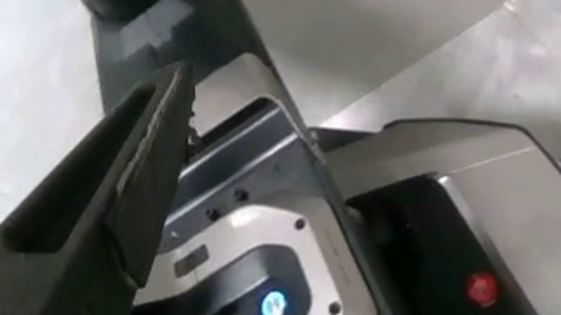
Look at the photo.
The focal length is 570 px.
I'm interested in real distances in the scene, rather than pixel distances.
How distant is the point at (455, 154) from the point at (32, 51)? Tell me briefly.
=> Somewhere around 0.502 meters.
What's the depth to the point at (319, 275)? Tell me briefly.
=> Approximately 0.367 meters.
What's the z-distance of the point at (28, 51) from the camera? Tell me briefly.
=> It's 0.708 meters away.
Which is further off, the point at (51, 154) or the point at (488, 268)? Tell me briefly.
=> The point at (51, 154) is further.
